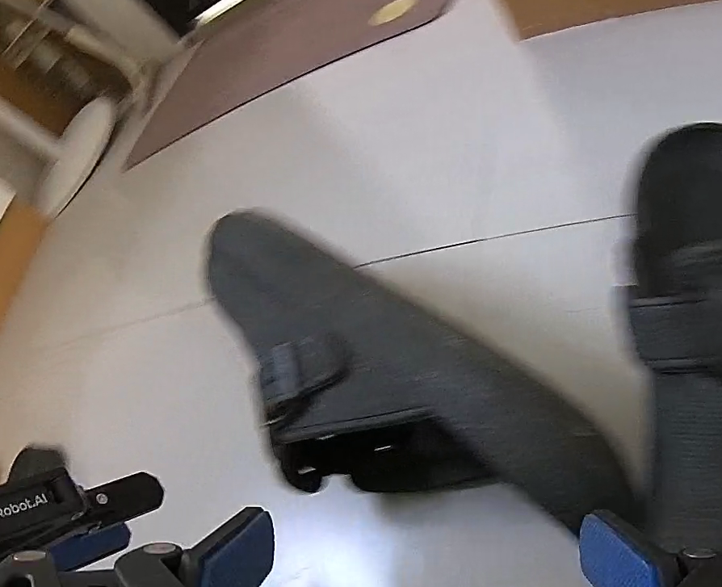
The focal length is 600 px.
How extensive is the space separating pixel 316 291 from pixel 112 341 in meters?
0.417

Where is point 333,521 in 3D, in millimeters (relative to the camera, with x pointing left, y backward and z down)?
(17, -311, 122)

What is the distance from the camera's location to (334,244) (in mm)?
450

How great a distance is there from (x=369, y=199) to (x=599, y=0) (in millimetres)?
251

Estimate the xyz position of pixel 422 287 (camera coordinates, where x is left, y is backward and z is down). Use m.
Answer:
(-0.038, -0.371, -0.004)

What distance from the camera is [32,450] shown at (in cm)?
52.3

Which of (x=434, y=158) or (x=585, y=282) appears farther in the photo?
(x=434, y=158)

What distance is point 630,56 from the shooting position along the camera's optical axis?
39.0 centimetres

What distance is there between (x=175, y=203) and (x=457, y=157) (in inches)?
15.25

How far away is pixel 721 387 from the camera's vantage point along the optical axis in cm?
16.6

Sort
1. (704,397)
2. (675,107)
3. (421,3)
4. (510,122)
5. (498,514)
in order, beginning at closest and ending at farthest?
1. (704,397)
2. (498,514)
3. (675,107)
4. (510,122)
5. (421,3)

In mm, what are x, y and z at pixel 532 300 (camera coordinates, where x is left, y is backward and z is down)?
(-92, -318, 3)

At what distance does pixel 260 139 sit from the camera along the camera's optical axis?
0.643 metres

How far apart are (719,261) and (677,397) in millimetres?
47

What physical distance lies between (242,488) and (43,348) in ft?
1.664

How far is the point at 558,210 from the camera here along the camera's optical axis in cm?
34.3

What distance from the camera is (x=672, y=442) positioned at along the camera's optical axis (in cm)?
17.3

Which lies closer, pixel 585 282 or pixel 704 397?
pixel 704 397

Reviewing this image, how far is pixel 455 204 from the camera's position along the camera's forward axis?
0.398 meters

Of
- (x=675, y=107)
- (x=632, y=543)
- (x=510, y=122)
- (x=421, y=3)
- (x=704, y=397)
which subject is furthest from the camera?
(x=421, y=3)

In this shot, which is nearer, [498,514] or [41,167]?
[498,514]

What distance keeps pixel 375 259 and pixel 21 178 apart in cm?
97.5

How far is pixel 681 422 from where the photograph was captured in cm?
17.2
